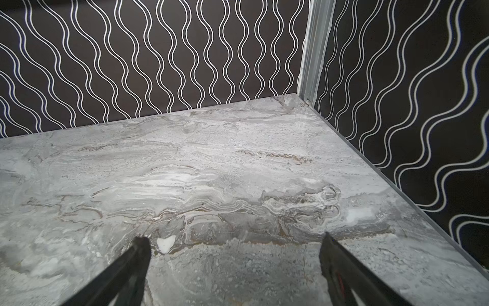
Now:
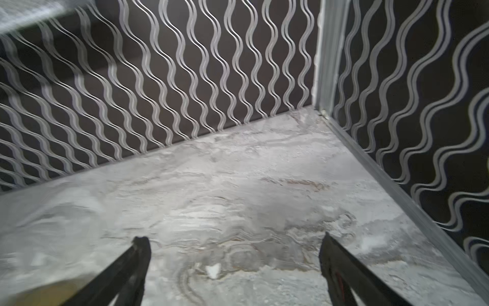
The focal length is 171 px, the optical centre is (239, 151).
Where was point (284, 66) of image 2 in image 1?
[272, 47]
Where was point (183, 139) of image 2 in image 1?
[155, 113]
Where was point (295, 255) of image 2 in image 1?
[271, 227]
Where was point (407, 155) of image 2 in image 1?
[391, 134]
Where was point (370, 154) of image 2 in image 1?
[351, 141]
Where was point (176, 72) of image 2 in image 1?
[154, 30]
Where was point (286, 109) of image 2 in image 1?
[270, 95]
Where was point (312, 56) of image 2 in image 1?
[300, 40]
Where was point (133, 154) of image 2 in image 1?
[92, 124]
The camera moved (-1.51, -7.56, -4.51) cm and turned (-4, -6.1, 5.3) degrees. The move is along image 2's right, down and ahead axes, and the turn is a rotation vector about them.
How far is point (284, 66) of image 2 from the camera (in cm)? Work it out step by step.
Same point in image 1: (272, 47)
Lens distortion: small, but non-square pixels can throw off triangulation
Depth ~ 44.1 cm
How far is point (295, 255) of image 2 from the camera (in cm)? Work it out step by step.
Same point in image 1: (271, 227)
Lens distortion: small, but non-square pixels can throw off triangulation
Depth ~ 24.7 cm
